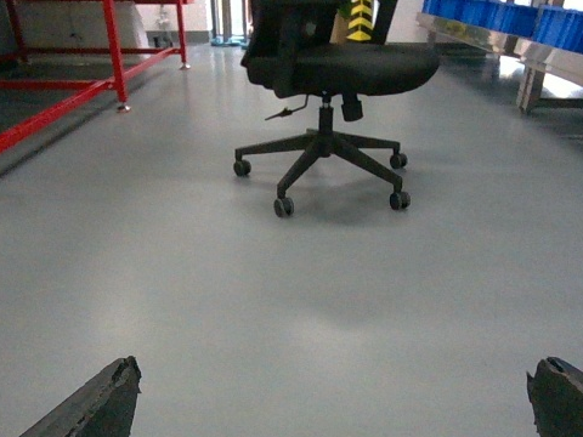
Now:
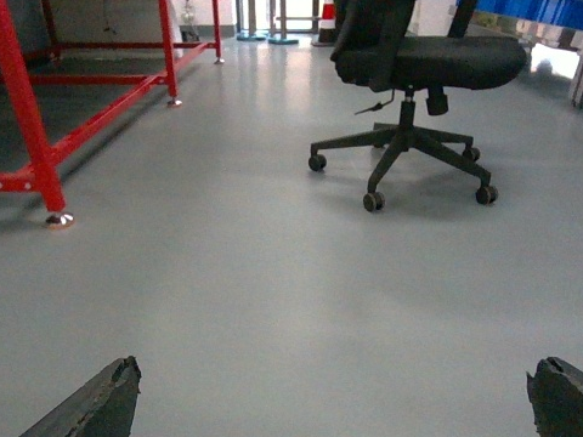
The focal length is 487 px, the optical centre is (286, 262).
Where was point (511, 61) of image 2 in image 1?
[416, 67]
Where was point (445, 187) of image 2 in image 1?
[364, 192]
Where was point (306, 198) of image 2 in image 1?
[222, 203]
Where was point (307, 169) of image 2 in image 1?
[233, 174]
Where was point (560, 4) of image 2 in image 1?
[507, 11]
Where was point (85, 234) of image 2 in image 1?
out of view
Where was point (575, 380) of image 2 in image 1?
on the gripper
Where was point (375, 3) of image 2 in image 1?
[284, 10]
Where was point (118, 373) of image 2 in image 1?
on the gripper
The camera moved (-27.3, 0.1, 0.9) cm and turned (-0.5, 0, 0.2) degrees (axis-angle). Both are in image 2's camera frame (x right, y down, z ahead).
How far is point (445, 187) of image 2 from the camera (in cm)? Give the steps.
Match in image 1: (364, 192)
Lens distortion: small
Without the rotation = (364, 192) rotated by (0.5, 0, -0.2) degrees = (364, 187)
Parallax in x = 364 - 445 = -81 px
Pixels from centre = 364 - 286 = 78 px
Depth = (focal length × move right - pixels from centre × move ahead) / parallax = (487 × (-27.3) - 78 × 0.9) / (-81) = (-13295.1 - 70.2) / (-81) = -13365.3 / (-81) = 165.0 cm
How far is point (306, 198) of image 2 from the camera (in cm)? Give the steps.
Match in image 1: (222, 203)
Lens distortion: small
Without the rotation = (222, 203) rotated by (0.5, 0, -0.2) degrees = (222, 199)
Parallax in x = 222 - 306 = -84 px
Pixels from centre = 222 - 286 = -64 px
Depth = (focal length × move right - pixels from centre × move ahead) / parallax = (487 × (-27.3) - (-64) × 0.9) / (-84) = (-13295.1 - (-57.6)) / (-84) = -13237.5 / (-84) = 157.6 cm
